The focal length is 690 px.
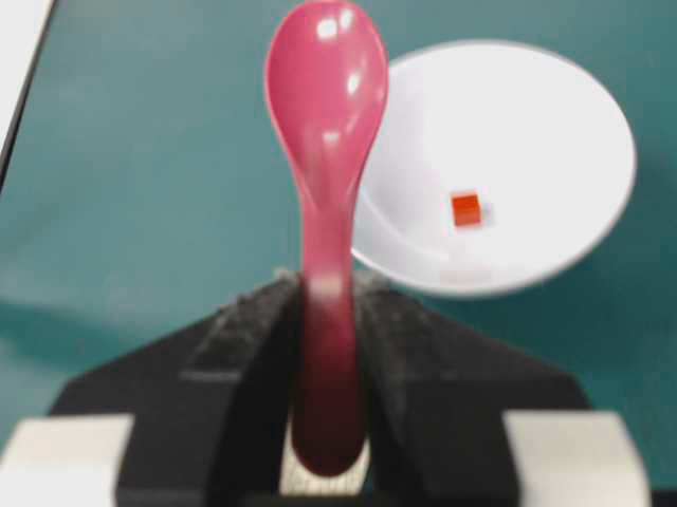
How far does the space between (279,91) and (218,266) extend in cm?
25.4

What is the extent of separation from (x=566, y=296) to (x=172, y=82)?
1.058 ft

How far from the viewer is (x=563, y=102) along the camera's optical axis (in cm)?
36.3

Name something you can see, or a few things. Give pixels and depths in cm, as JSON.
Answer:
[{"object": "glossy magenta-pink soup spoon", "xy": [323, 138], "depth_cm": 16.4}]

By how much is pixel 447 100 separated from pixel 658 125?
0.403 feet

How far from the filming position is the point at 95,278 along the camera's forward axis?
0.426 m

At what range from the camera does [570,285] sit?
35.6 cm

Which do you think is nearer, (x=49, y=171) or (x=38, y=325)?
(x=38, y=325)

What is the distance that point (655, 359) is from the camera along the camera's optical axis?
32.7 centimetres

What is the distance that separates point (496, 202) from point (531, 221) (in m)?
0.027

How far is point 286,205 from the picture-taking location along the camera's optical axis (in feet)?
1.393

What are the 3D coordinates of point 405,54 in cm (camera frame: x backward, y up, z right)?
(-47.4, 14.4, 4.9)

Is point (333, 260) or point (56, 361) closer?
point (333, 260)

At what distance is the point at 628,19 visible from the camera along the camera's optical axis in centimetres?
44.8

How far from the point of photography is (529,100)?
0.382 metres

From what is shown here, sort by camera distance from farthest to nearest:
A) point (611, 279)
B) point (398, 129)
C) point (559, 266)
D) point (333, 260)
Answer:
point (398, 129) → point (611, 279) → point (559, 266) → point (333, 260)

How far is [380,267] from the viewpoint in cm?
32.4

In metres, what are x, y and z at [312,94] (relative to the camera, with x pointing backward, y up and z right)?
(-0.166, 0.041, -0.005)
